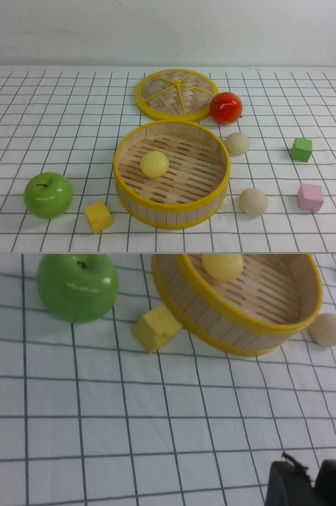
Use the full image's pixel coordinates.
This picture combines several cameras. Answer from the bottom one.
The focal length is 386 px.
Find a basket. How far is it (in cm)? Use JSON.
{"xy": [223, 315], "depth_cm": 42.0}
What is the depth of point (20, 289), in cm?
39.4
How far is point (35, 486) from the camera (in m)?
0.324
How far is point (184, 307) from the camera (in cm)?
44.9
